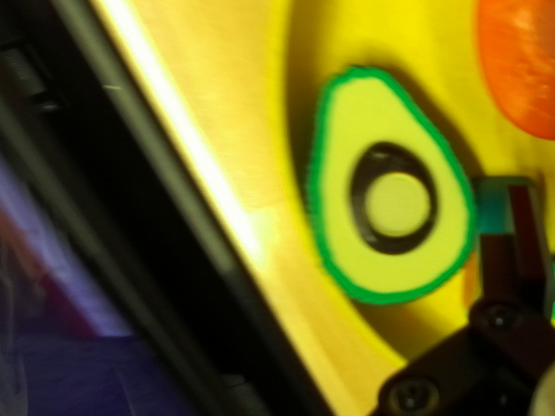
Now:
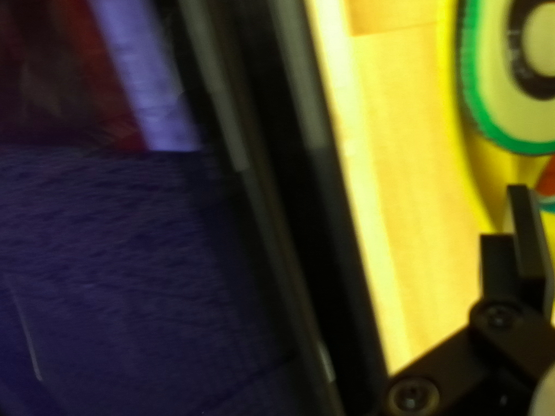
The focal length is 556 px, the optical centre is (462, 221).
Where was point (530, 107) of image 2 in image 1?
[390, 263]
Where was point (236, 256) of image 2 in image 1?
[188, 410]
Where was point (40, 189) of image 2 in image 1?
[45, 363]
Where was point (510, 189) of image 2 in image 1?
moved
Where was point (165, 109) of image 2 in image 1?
[100, 309]
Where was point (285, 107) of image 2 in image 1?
[207, 278]
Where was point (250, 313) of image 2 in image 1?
out of view
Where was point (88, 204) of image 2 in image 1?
[79, 373]
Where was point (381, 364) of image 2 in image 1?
out of view
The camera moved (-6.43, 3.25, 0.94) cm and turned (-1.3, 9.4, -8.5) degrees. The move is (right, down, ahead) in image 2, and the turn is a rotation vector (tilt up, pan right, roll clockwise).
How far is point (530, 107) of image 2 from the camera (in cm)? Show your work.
Match in image 1: (390, 263)
Lens distortion: small
Without the rotation = (390, 263) rotated by (1.3, -9.4, 8.5) degrees = (290, 233)
Parallax in x = 290 − 530 = -240 px
Pixels from centre = 290 − 462 = -172 px
Depth = (focal length × move right − pixels from centre × move ahead) ÷ parallax = (556 × (-6.43) − (-172) × 0.94) ÷ (-240) = (-3575.08 − (-161.68)) ÷ (-240) = -3413.4 ÷ (-240) = 14.2 cm
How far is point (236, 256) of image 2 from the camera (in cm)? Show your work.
Match in image 1: (188, 410)
Lens distortion: small
Without the rotation = (188, 410) rotated by (1.3, -9.4, 8.5) degrees = (38, 362)
Parallax in x = 38 − 236 = -198 px
Pixels from centre = 38 − 462 = -424 px
Depth = (focal length × move right − pixels from centre × move ahead) ÷ parallax = (556 × (-6.43) − (-424) × 0.94) ÷ (-198) = (-3575.08 − (-398.56)) ÷ (-198) = -3176.52 ÷ (-198) = 16.0 cm
